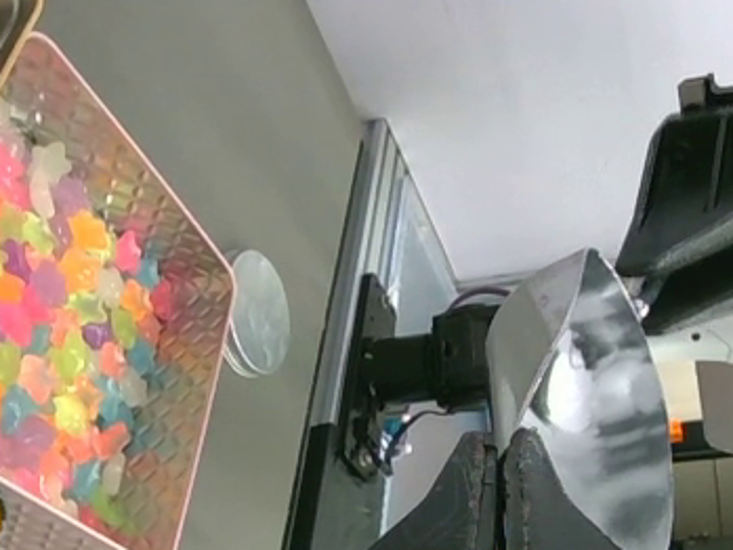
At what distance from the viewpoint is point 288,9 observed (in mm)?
733

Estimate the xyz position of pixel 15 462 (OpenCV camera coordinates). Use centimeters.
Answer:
(-14.1, 7.7, 35.1)

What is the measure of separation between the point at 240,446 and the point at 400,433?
234 mm

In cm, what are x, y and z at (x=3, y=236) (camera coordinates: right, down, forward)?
(-15.1, -1.5, 37.3)

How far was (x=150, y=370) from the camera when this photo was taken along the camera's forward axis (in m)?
0.454

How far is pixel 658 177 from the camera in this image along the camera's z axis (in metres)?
0.270

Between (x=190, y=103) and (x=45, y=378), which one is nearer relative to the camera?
(x=45, y=378)

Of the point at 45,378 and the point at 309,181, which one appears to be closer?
the point at 45,378

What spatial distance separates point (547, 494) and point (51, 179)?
0.356 metres

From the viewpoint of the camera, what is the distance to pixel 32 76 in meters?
0.382

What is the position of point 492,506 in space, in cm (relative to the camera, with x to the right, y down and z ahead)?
(1.6, 3.0, 10.2)

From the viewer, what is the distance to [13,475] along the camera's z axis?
13.66 inches

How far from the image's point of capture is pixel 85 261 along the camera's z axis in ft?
1.378

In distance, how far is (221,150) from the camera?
58.5cm

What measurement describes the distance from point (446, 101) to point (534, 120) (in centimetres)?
10.0

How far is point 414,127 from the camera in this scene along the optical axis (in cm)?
93.0

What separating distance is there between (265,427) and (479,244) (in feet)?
1.830

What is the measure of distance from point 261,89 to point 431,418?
1.406ft

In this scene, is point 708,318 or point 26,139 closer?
point 708,318

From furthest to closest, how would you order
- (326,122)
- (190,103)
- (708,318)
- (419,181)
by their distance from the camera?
1. (419,181)
2. (326,122)
3. (190,103)
4. (708,318)

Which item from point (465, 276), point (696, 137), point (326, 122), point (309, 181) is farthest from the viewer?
point (465, 276)

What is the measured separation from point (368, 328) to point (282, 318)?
0.524ft

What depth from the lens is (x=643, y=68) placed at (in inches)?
32.84
